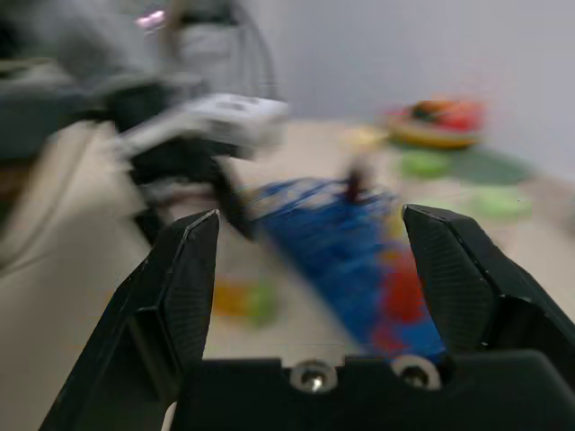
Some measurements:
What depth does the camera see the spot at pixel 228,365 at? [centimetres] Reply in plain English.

Looking through the camera, the spot at pixel 228,365 is about 5.2 cm away.

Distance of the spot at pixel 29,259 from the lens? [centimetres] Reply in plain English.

The depth of the spot at pixel 29,259 is 31.0 cm.

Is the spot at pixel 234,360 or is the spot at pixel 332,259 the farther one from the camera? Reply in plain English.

Of the spot at pixel 234,360 and the spot at pixel 332,259, the more distant from the viewpoint is the spot at pixel 332,259.

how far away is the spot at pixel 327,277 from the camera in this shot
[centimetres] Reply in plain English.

From the viewpoint of this photo, the spot at pixel 327,277 is 27.4 cm away.

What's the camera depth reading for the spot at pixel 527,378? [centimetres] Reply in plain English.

In camera coordinates, the spot at pixel 527,378 has a depth of 4.6 cm.

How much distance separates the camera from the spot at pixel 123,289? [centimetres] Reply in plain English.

The depth of the spot at pixel 123,289 is 6.5 cm.

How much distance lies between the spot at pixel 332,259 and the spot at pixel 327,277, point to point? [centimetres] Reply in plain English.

The vector from the spot at pixel 332,259 to the spot at pixel 327,277 has a length of 1.4 cm.

